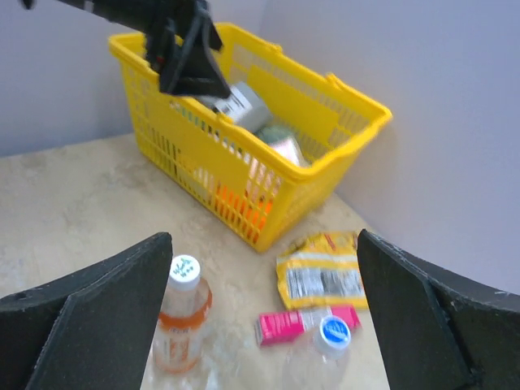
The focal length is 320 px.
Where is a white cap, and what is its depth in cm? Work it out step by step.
Location: (184, 270)
Edge pixels: (184, 255), (184, 291)
Size in pixels = 291 - 255 = 36 px
Actual size ≈ 3.3 cm
Depth = focal length · actual size / size in pixels = 320 · 3.3 / 36 = 29.3 cm
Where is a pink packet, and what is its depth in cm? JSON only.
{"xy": [275, 328], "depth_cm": 46.9}
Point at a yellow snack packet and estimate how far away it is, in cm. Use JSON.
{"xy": [318, 270], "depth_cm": 55.9}
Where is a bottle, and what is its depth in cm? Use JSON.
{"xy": [317, 357], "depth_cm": 31.7}
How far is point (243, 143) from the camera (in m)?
0.440
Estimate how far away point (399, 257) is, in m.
0.107
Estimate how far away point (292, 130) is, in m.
0.743
